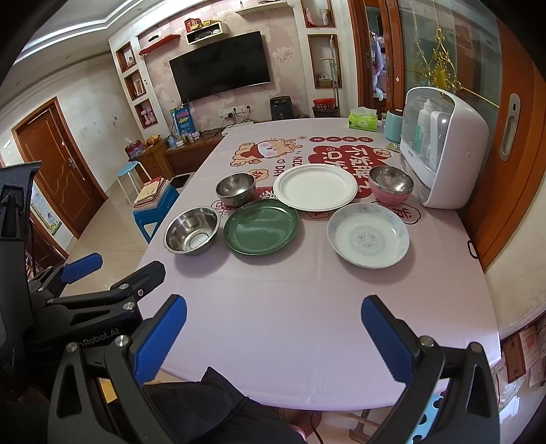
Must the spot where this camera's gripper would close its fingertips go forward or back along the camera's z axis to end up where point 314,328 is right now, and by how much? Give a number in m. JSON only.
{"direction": "forward", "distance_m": 0.193}

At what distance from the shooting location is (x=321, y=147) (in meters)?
0.732

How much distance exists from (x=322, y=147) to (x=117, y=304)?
79.0cm

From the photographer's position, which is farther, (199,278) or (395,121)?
(395,121)

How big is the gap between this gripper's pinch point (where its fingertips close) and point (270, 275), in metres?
0.281

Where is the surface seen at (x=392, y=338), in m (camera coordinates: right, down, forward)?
(0.054, 0.047, 0.075)

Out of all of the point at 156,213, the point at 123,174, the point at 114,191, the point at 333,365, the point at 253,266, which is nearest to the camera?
the point at 333,365

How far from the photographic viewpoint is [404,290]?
32.9cm

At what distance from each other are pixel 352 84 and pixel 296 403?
91.47 inches

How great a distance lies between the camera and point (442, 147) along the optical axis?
31.8 cm

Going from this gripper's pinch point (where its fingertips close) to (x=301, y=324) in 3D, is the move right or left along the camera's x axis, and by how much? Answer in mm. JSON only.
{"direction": "right", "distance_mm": 46}

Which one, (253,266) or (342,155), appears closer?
(253,266)

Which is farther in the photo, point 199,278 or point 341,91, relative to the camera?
point 341,91

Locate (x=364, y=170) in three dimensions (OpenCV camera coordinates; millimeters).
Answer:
(285, -203, 592)

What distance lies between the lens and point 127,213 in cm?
214.7

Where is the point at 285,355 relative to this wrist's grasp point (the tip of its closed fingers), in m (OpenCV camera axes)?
(0.017, 0.157, 0.170)

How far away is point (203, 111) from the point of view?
2.137 meters

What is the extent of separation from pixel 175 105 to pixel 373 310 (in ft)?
9.432

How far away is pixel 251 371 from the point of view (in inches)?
11.28

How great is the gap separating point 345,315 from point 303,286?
9.5 centimetres

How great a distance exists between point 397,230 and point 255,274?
1.047 feet

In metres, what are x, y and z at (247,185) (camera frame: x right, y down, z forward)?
(-0.072, -0.138, 0.560)

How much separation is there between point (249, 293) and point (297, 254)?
125mm

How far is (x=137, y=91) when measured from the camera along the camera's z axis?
5.893 ft

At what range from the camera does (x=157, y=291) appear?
419 millimetres

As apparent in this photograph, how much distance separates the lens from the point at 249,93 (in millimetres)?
1928

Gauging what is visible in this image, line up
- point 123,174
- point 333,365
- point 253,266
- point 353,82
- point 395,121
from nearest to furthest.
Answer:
point 333,365, point 253,266, point 395,121, point 353,82, point 123,174
